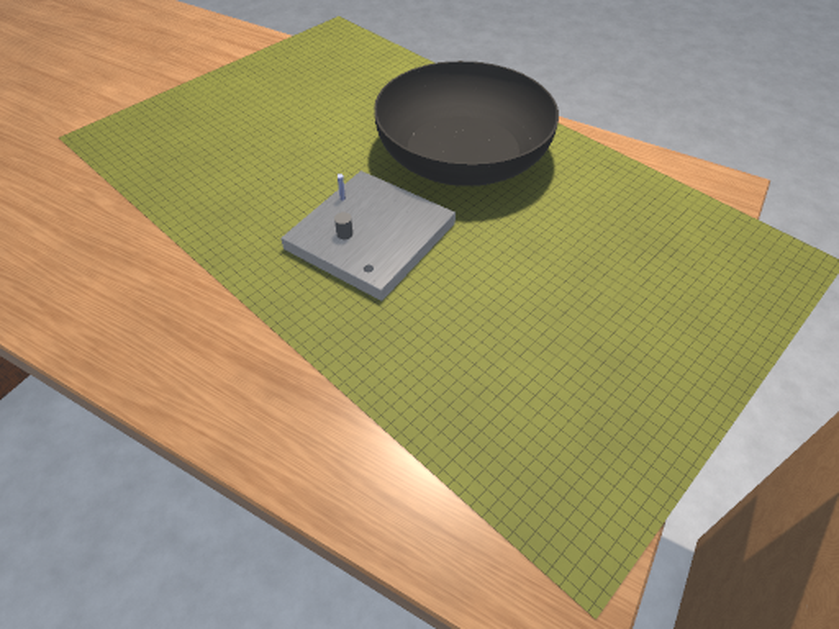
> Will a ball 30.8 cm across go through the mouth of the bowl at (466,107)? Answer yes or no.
No
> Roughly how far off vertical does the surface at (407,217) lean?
Approx. 90°
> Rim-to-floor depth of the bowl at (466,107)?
Approx. 4.5 cm
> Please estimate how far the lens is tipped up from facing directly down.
Approx. 39°
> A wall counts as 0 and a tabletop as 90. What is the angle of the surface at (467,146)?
Approx. 90°
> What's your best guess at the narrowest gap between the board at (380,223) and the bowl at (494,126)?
Approx. 1.8 cm
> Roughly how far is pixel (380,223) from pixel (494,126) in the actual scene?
Approx. 19.5 cm
